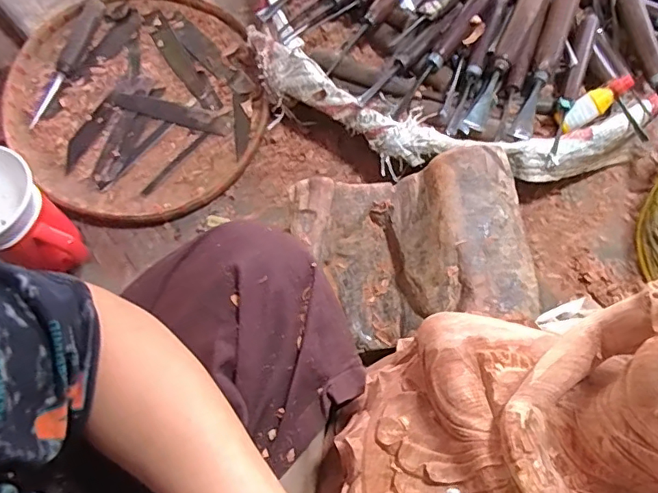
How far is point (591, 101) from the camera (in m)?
0.496
